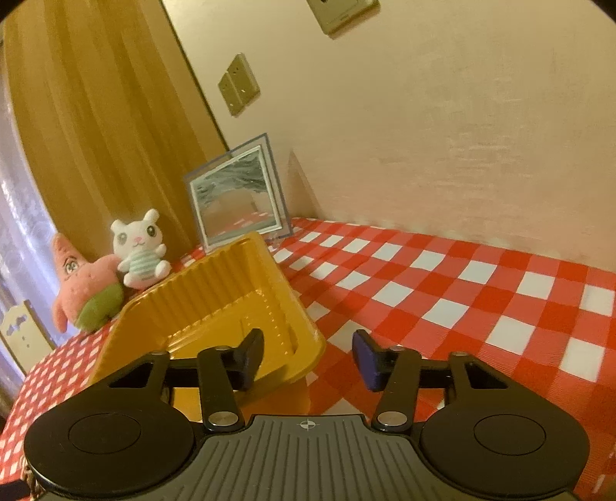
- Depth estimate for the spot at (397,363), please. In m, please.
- About 0.084 m.
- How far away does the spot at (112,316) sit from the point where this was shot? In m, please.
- It's roughly 0.556 m from the lens.
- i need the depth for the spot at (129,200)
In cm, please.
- That's 61.1 cm.
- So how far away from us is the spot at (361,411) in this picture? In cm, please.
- I'd estimate 16.0 cm.
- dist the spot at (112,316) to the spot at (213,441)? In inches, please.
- About 26.6 in apart.
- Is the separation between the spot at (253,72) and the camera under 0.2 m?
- no
